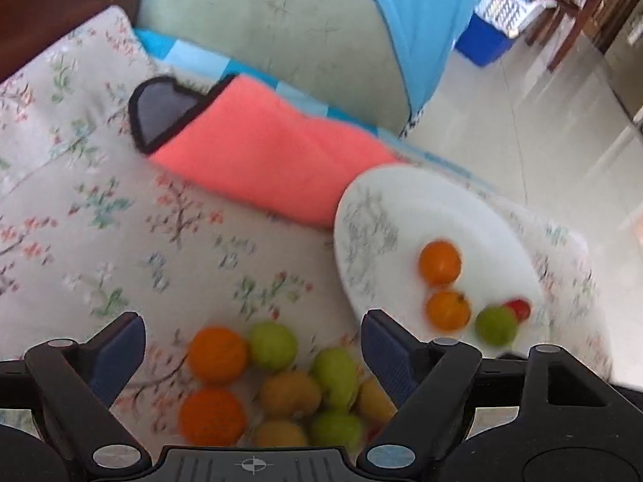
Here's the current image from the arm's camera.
1. What depth would a depth sensor at the camera report for the green fruit at (273, 344) (mm)?
about 234mm
2. narrower than 50mm, the green fruit at (273, 344)?
yes
3. I'm trying to tell which is farther from the camera, the white plate or the orange at (211, 415).
the white plate
4. How far from the white plate at (396, 208) is the orange at (211, 415) (mm)?
about 223mm
